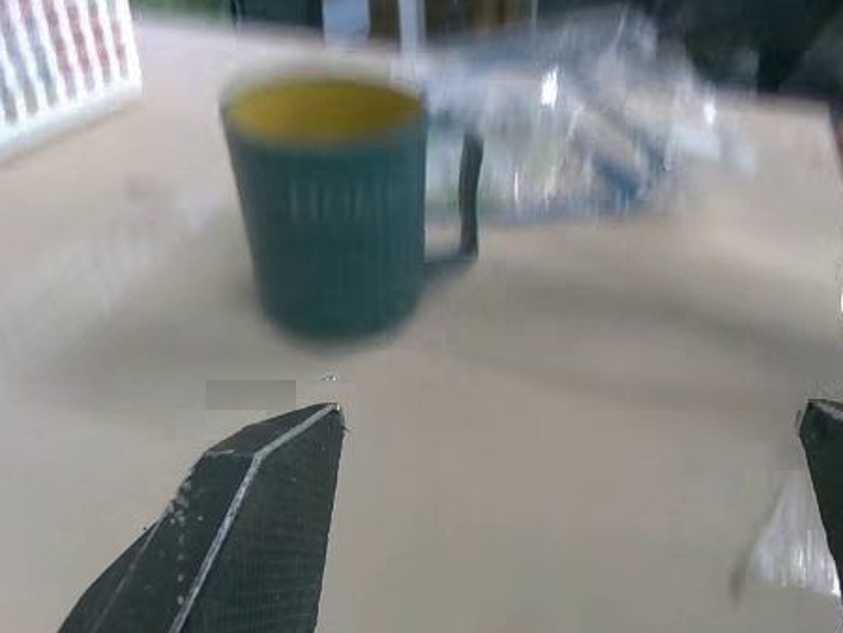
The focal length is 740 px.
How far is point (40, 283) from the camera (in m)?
0.34
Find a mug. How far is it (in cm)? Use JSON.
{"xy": [366, 250], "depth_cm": 30.6}
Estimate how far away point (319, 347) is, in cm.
30.9
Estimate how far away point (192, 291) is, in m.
0.34
